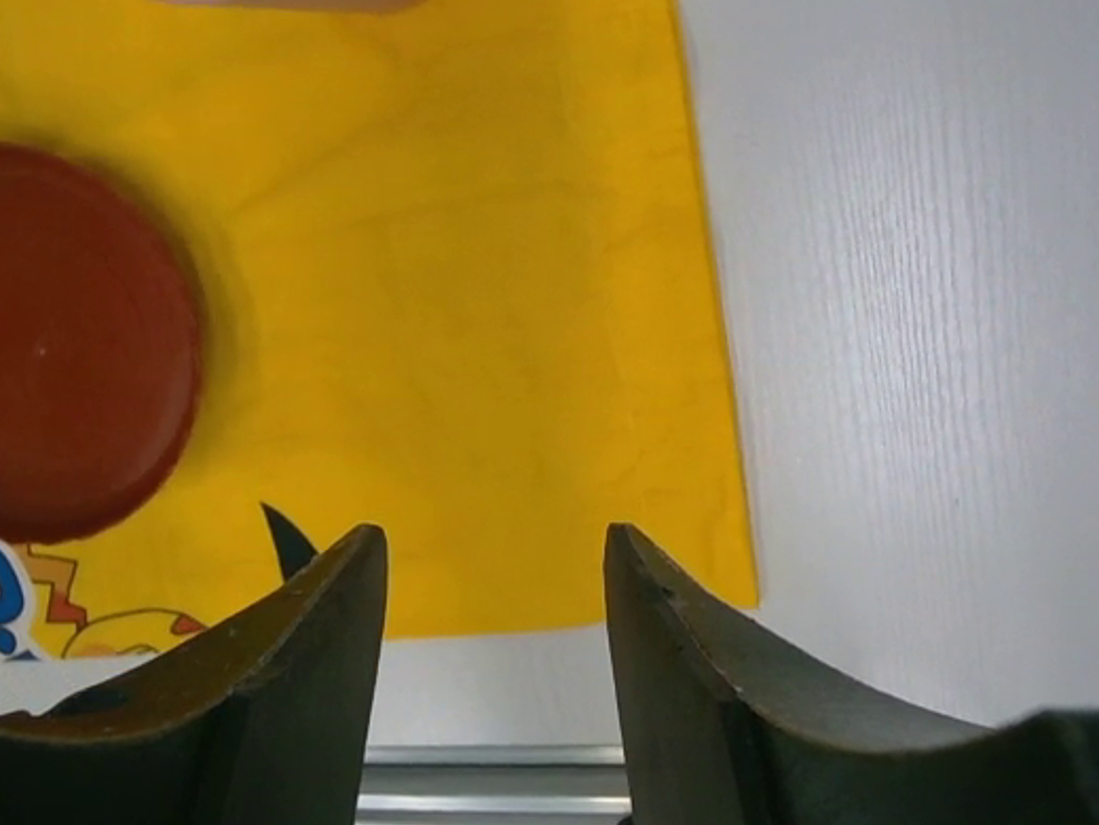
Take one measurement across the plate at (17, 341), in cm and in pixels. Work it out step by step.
Actual span: about 18.6 cm
Opposite edges: (22, 147), (22, 542)
Span in pixels = 542 - 147 = 395 px
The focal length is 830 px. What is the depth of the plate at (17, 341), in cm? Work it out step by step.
Depth = focal length * actual span / span in pixels = 830 * 18.6 / 395 = 39.1 cm
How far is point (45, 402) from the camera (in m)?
0.40
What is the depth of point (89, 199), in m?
0.35
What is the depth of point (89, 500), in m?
0.40
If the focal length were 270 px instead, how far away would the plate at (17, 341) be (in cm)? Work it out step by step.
Depth = focal length * actual span / span in pixels = 270 * 18.6 / 395 = 12.7 cm
